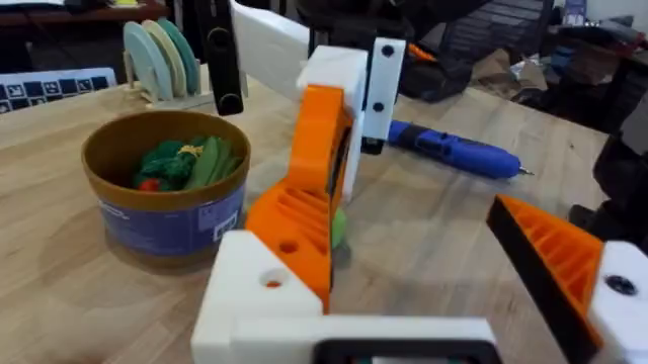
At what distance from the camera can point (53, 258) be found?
0.329 m

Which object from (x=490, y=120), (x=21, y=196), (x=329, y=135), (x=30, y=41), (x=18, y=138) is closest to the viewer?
(x=329, y=135)

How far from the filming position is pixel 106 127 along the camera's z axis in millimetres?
336

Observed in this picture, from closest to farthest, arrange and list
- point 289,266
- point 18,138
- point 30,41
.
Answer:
point 289,266 < point 18,138 < point 30,41

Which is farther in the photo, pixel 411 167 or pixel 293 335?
pixel 411 167

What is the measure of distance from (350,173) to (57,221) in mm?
305

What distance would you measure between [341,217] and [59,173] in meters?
0.326

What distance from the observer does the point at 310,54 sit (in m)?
0.255

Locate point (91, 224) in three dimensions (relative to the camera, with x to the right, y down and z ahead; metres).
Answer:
(-0.229, 0.039, 0.368)

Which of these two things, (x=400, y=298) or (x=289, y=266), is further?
(x=400, y=298)

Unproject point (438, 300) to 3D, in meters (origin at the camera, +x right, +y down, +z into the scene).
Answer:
(0.115, 0.113, 0.361)

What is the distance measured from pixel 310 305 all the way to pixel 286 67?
230 millimetres

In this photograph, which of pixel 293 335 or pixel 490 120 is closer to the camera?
pixel 293 335

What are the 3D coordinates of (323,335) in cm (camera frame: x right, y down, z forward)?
(0.1, 3.5, 8.6)

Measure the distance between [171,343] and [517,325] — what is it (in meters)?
0.312

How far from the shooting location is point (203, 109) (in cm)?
59.7

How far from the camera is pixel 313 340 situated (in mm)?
85

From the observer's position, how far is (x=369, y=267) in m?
0.380

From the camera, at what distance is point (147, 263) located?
13.03 inches

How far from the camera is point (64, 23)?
1.236 m

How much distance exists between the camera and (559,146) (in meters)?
0.723

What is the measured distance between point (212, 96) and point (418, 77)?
427 mm

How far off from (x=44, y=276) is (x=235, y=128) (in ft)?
0.686
